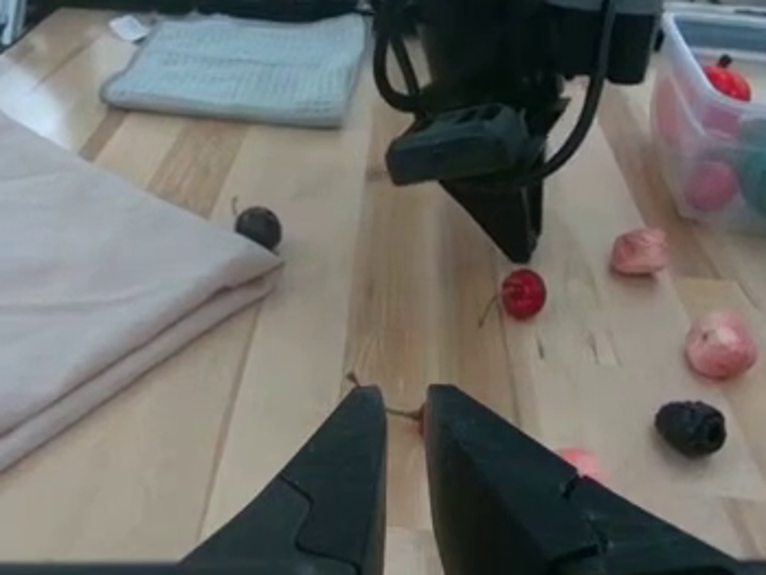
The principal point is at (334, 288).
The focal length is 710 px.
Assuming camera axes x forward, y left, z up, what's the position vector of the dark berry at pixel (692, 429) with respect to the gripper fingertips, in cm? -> [17.5, -13.2, -3.7]
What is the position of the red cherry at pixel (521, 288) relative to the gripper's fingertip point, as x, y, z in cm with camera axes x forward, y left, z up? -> [24.3, -8.0, 1.9]
